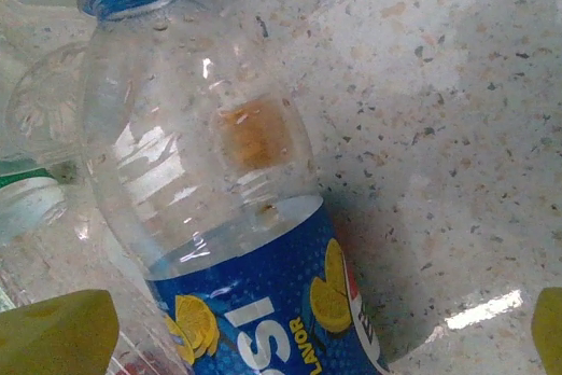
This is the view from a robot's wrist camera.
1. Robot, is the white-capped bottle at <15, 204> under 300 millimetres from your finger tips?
Yes
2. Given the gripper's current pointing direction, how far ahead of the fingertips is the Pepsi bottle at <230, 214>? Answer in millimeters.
About 23 millimetres.
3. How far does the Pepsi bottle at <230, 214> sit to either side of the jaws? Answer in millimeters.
From here, 24 millimetres left.
